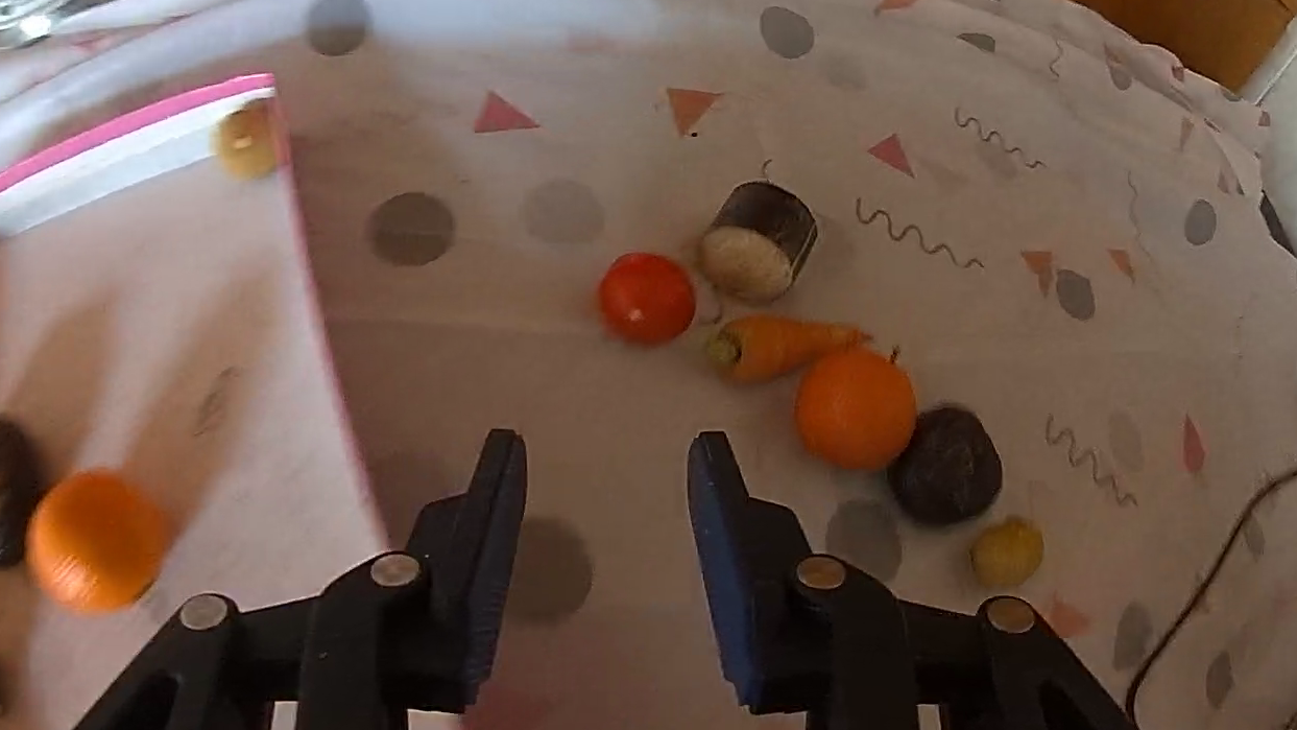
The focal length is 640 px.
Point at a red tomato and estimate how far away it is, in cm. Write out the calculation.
Location: (646, 293)
Opposite edges: (598, 298), (695, 298)
Span in pixels = 695 - 598 = 97 px
Real span ≈ 3.0 cm
Depth = focal length × real span / span in pixels = 640 × 3.0 / 97 = 19.8 cm
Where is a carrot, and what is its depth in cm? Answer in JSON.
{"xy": [755, 346], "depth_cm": 19.5}
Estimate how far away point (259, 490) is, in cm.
15.7
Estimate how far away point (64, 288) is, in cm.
17.6
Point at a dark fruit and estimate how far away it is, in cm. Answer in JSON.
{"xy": [947, 477], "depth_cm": 17.5}
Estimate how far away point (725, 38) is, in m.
0.298
